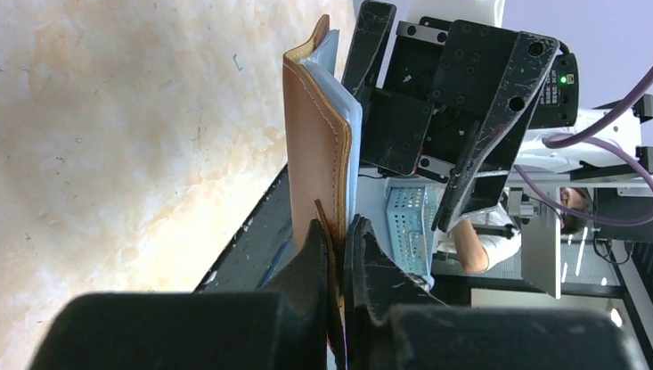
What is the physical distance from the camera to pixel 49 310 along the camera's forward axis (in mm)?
192

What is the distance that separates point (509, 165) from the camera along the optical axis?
220mm

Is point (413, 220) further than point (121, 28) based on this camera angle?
Yes

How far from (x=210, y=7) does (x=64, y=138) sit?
162mm

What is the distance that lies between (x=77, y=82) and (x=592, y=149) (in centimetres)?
46.5

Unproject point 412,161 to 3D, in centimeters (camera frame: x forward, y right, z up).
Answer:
(24.7, 5.6, 1.5)

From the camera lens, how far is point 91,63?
8.27 inches

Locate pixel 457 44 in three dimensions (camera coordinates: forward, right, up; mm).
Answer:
(223, 78, 84)

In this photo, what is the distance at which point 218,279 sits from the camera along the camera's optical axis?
0.314 m

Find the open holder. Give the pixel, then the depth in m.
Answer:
(317, 133), 0.128 m

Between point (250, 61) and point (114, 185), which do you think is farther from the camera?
point (250, 61)

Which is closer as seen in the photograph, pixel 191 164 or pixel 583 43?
pixel 191 164

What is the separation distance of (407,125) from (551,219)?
3.114 feet

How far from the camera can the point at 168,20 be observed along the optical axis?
10.31 inches

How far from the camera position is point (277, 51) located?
409 millimetres

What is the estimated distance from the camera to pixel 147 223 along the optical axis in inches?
9.76

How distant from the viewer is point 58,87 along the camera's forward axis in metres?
0.194

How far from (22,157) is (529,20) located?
723 millimetres
